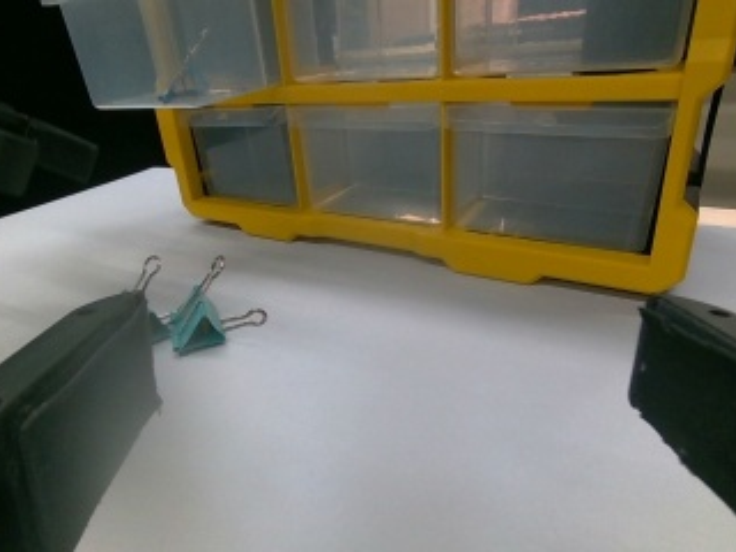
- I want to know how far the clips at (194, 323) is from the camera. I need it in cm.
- 27.2 cm.
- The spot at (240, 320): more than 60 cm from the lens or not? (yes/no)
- No.
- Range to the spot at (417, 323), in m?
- 0.282 m.
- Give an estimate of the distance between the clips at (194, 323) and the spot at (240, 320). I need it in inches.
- 1.3 in.
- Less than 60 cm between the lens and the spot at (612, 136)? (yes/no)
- Yes.
